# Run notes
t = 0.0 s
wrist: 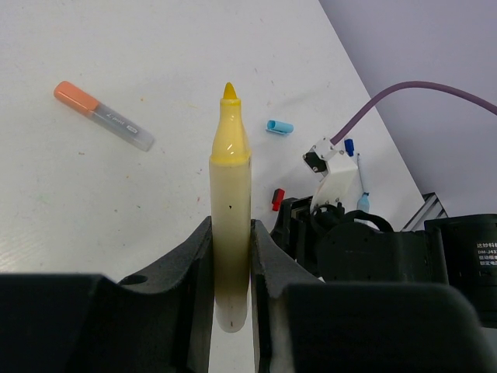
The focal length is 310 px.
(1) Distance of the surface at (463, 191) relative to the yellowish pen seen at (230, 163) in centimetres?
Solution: about 75 cm
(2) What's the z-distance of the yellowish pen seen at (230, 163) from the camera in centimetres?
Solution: about 11 cm
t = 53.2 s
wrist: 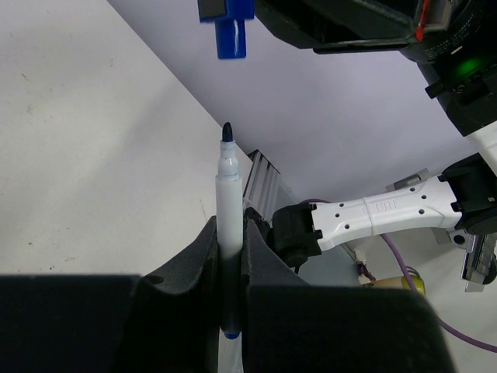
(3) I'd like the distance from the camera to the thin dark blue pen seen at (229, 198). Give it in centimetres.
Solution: about 10 cm
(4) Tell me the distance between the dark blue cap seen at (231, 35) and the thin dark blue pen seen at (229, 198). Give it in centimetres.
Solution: about 5 cm
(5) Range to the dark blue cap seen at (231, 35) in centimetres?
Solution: about 9 cm
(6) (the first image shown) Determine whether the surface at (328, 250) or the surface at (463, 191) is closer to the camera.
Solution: the surface at (328, 250)
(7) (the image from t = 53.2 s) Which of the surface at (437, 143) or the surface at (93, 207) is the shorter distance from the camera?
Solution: the surface at (93, 207)
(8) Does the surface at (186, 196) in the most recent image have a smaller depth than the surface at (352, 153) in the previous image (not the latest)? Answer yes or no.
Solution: yes
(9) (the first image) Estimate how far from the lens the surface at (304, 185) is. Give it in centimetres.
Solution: about 51 cm
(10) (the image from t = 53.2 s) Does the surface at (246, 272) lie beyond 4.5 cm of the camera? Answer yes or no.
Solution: yes
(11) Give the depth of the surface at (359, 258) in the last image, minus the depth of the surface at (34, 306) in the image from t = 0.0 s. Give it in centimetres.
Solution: 94 cm
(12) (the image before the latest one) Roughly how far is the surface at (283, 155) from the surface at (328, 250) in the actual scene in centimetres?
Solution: about 28 cm
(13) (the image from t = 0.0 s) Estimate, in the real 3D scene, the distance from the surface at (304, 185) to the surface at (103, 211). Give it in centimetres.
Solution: about 31 cm
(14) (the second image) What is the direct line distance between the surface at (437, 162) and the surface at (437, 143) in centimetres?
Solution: about 5 cm
